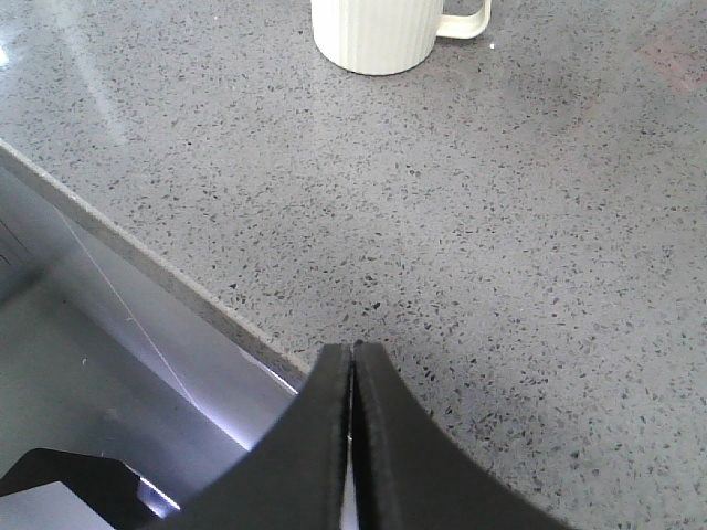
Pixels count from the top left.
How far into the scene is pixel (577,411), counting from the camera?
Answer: It's about 22.2 cm away.
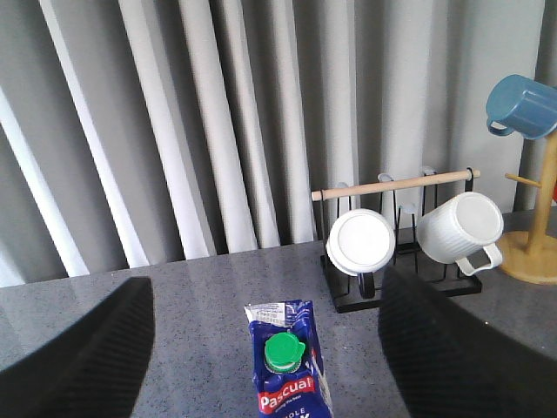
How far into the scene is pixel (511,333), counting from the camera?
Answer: It's about 58.9 cm away.
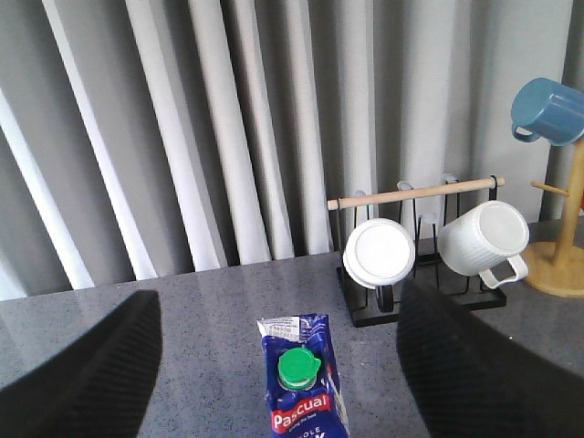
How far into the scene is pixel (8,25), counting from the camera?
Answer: It's about 60.8 cm away.
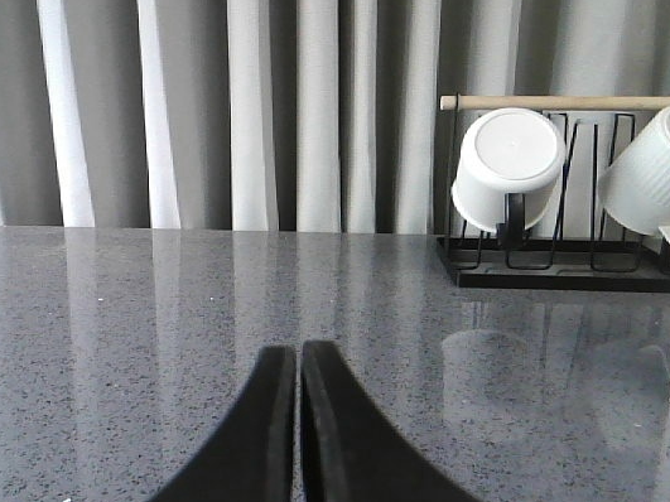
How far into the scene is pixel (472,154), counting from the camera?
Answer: It's about 55.6 cm away.
